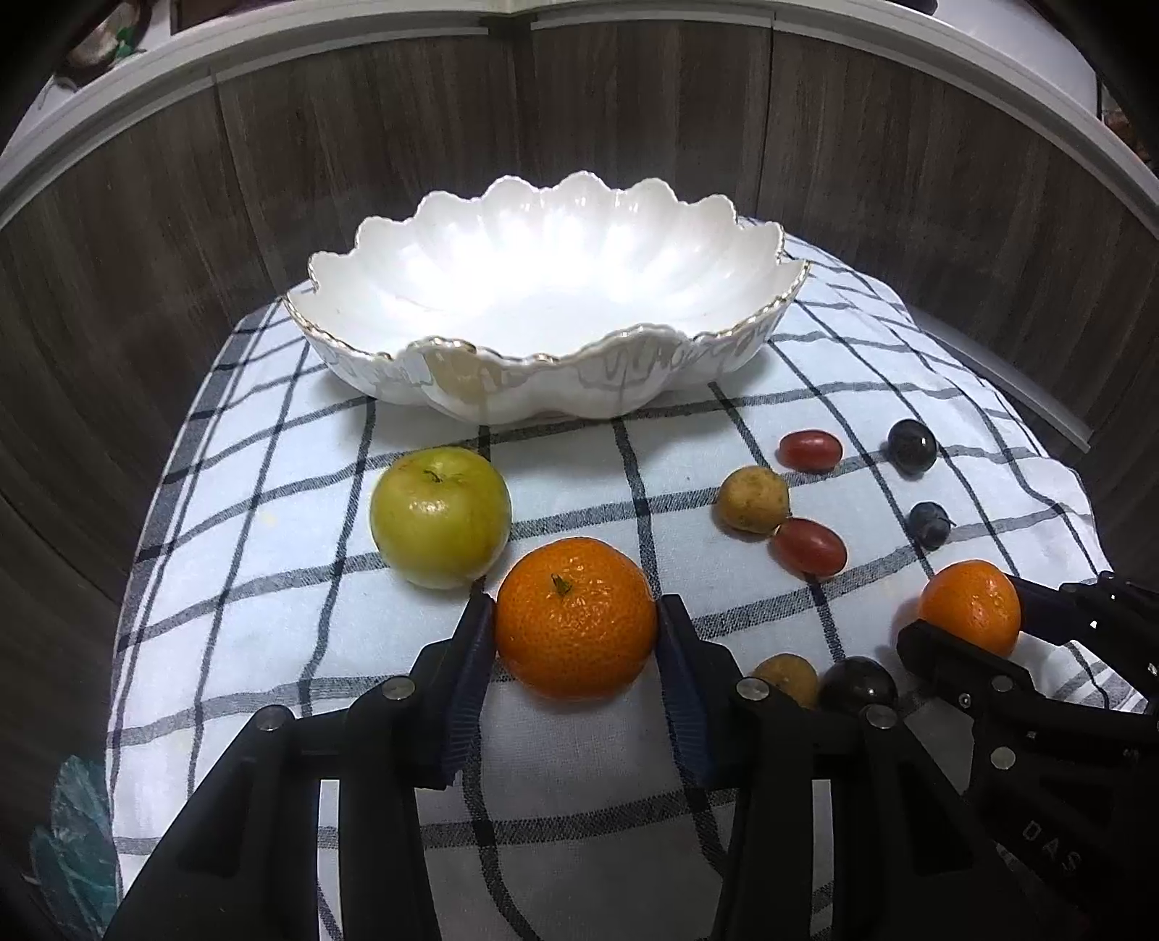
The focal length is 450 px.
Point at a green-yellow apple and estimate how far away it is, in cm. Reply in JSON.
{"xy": [440, 504], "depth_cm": 12.8}
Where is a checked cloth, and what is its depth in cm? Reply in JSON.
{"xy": [569, 828], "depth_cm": 10.1}
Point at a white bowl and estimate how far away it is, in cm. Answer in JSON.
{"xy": [585, 299], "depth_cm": 27.5}
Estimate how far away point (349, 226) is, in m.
0.416
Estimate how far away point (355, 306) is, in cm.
23.2
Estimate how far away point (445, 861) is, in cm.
9.3
